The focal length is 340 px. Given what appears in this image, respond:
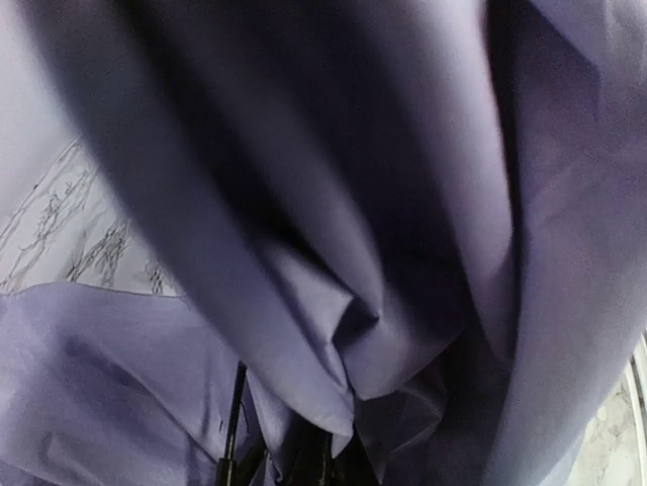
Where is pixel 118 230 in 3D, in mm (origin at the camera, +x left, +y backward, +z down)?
(218, -307, -20)

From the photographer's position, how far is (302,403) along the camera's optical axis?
79 mm

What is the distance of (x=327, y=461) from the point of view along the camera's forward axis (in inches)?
2.71

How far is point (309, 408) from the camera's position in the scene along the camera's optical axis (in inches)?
3.09

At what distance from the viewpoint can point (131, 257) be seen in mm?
284

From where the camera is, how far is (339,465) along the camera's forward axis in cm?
6.6

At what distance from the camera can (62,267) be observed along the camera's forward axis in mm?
279

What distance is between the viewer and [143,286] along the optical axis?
0.264 m

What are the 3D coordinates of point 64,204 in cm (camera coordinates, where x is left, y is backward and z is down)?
(33.9, -34.2, -5.9)

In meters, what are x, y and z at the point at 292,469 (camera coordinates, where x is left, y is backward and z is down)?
(0.008, -0.063, 0.048)

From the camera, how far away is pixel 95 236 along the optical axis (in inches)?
11.96

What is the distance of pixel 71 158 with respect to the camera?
0.408 m
